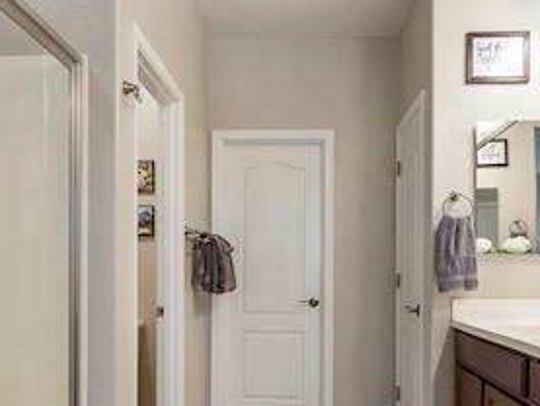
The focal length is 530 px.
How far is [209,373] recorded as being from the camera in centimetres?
348

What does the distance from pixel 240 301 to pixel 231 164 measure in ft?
3.14

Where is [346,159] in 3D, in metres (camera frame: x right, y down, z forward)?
(0.52, -0.28, 3.64)

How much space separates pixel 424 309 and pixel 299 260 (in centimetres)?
113

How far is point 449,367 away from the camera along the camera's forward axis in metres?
2.54

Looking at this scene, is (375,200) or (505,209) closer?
(505,209)

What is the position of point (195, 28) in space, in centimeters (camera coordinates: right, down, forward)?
(-46, -106, 342)

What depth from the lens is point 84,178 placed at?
195 cm

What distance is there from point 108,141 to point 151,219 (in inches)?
62.6

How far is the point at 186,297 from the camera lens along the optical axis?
297 cm

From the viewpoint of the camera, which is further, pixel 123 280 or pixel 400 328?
pixel 400 328

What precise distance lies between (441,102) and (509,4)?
0.58m

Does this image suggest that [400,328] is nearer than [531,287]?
No

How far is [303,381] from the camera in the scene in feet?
11.7

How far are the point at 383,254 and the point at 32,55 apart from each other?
249 cm

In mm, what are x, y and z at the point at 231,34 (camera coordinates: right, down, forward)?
(-260, -1108, 3703)

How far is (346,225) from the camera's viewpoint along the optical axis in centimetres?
359

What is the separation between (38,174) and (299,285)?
2191mm

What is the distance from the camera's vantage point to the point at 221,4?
333cm

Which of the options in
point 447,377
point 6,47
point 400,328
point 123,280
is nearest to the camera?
point 6,47

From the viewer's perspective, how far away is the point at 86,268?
6.31 feet

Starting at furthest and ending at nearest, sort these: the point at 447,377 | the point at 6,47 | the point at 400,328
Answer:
the point at 400,328 > the point at 447,377 > the point at 6,47

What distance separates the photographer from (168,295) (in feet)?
9.08
